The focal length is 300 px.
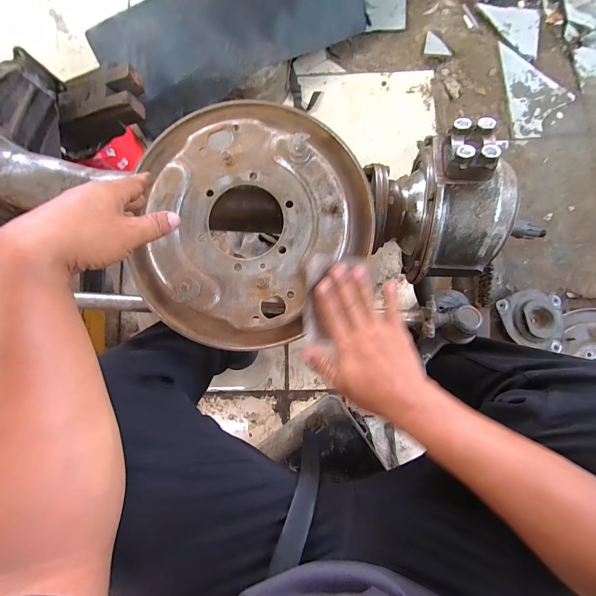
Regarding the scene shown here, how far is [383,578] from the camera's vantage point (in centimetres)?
27.4

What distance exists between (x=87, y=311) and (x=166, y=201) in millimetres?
353

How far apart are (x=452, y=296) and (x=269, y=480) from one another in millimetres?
551

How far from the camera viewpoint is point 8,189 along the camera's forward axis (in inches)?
15.20

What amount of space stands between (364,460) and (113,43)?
987 mm

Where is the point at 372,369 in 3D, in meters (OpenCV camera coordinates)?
(0.076, 0.073, 0.305)

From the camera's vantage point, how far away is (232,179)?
1.216 feet

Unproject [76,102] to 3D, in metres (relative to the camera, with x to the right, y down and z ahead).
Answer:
(-0.419, -0.370, 0.568)

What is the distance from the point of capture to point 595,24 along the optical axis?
76.0cm

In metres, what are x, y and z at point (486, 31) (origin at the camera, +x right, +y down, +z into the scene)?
(0.485, -0.687, 0.772)

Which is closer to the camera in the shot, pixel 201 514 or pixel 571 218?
pixel 201 514

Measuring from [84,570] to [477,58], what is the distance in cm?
114.7

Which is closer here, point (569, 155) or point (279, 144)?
point (279, 144)

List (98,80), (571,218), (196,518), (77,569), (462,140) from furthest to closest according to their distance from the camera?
(571,218), (98,80), (462,140), (196,518), (77,569)

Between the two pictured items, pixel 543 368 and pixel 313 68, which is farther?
pixel 313 68

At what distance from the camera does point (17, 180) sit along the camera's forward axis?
386 mm

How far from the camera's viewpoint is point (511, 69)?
75.3 cm

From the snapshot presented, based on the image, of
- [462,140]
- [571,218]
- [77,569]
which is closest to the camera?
[77,569]

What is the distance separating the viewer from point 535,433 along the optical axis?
288 mm

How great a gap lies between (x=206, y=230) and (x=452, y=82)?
0.796 meters

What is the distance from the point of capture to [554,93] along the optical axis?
29.24 inches

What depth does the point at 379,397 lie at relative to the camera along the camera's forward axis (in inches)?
11.54

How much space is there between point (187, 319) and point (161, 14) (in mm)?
741
